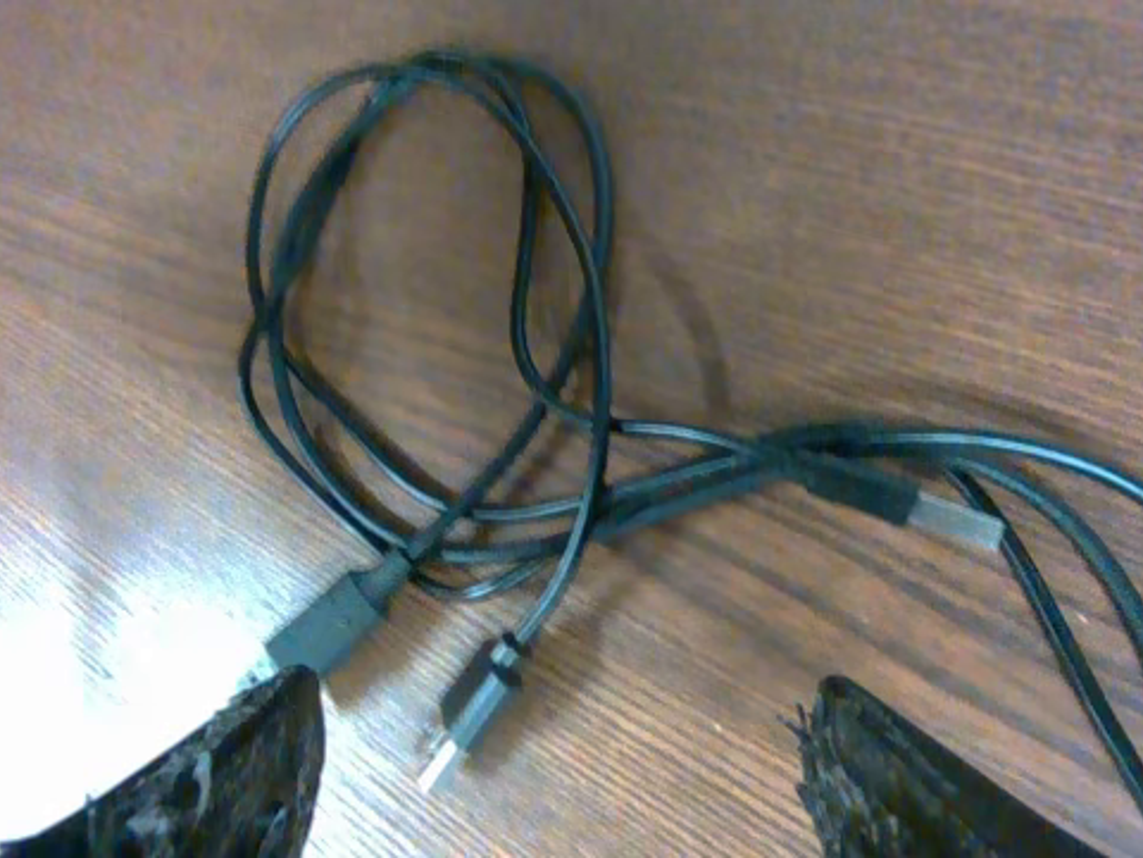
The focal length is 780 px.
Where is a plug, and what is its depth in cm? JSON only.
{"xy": [486, 687], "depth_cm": 14.8}
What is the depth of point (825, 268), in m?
0.16
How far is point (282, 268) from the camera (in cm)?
20.8
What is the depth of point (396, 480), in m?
0.18
